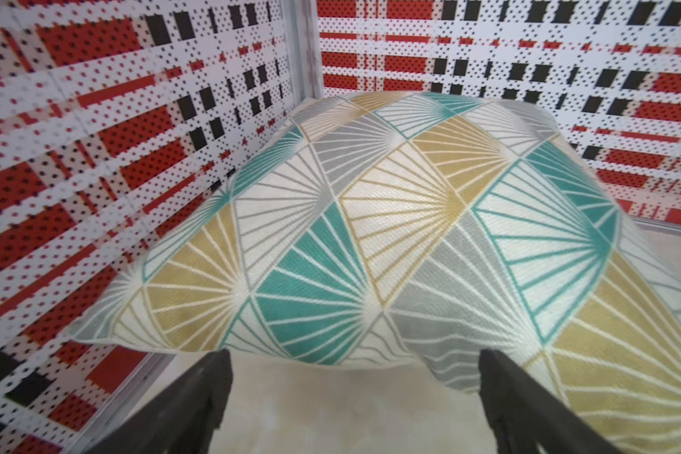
**Question:** How far off is the patterned pillow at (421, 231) from the hand's fingertips, in m? Answer in JSON.
**Answer:** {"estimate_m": 0.08}

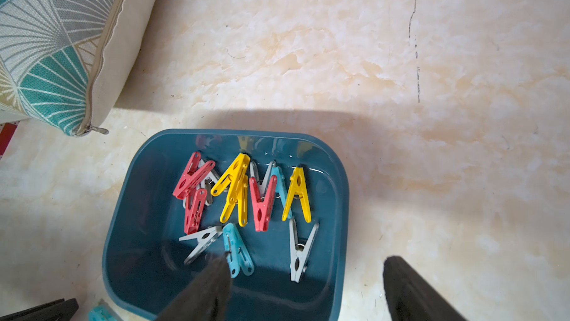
**Question:** How far off is the patterned pillow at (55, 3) from the hand's fingertips, in m? Answer in JSON.
**Answer:** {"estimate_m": 0.39}

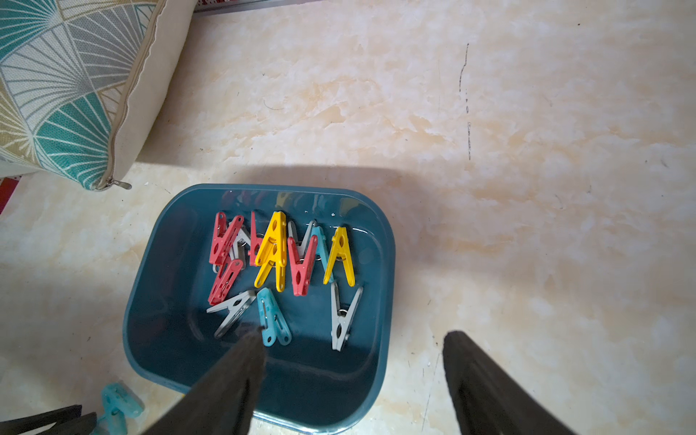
**Question:** How far off is the blue clothespin at (274, 325) from the hand's fingertips, in m? Answer in JSON.
**Answer:** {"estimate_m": 0.17}

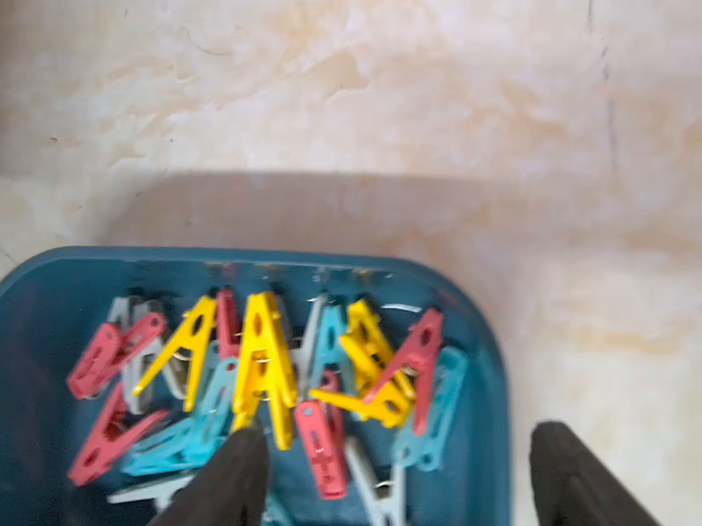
**Question:** How far off is the blue clothespin at (417, 450) from the hand's fingertips, in m? Answer in JSON.
**Answer:** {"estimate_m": 0.13}

